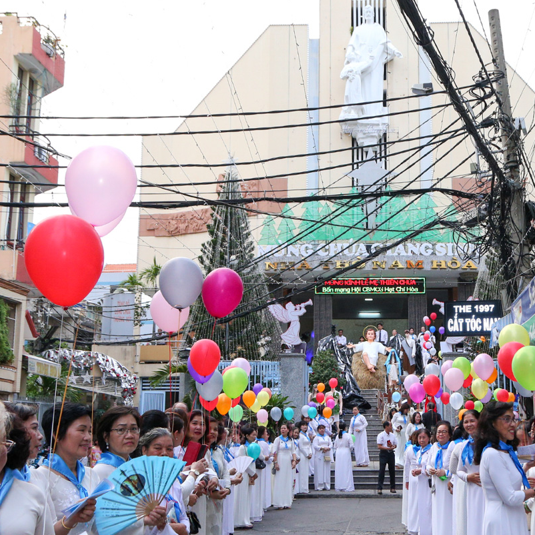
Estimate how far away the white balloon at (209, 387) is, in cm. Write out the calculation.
Edges: (198, 394), (222, 375)
Real size: about 35.5 cm
Size in the image = sqrt((222 - 198)^2 + (394 - 375)^2) = 31 px
Focal length: about 700 px
Distance from the camera = focal length * real size / size in the image = 700 * 35.5 / 31 = 801.6 cm
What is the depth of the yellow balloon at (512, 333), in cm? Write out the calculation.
Edges: (497, 338), (530, 338)
Real size: about 35.9 cm
Size in the image = 530 - 497 = 33 px
Distance from the camera = focal length * real size / size in the image = 700 * 35.9 / 33 = 761.5 cm
